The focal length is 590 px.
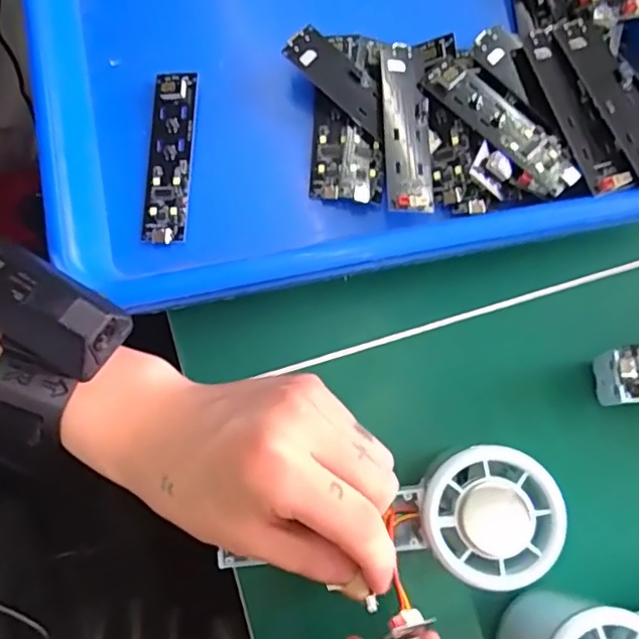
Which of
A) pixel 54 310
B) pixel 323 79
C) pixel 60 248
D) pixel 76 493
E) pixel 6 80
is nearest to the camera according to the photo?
pixel 54 310

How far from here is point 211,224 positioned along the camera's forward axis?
30.3 cm

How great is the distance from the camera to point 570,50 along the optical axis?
0.30m

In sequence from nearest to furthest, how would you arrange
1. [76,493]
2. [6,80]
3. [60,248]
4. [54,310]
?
[54,310] < [60,248] < [76,493] < [6,80]

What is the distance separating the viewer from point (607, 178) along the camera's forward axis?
282mm

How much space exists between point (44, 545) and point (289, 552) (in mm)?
199

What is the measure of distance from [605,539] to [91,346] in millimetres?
271

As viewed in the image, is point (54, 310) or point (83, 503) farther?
point (83, 503)

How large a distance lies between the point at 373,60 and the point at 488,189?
0.301 feet

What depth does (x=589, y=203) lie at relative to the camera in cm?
28.4

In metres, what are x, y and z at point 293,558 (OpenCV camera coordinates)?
(-0.010, 0.097, 0.239)

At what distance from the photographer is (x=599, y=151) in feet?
0.95

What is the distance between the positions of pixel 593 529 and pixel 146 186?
29.3 cm

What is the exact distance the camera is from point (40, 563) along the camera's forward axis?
355 millimetres

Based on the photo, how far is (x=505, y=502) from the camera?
246mm

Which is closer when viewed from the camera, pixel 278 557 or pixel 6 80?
pixel 278 557

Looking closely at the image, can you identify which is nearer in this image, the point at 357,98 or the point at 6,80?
the point at 357,98

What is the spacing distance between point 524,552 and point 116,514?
9.77 inches

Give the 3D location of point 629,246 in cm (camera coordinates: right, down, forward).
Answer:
(17.4, -4.1, 32.9)

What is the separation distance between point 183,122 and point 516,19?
0.20 metres

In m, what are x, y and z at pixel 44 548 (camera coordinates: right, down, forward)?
(-0.167, 0.139, 0.356)

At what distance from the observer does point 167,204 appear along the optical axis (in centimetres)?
30.0

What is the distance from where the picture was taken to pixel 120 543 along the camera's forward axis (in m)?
0.37
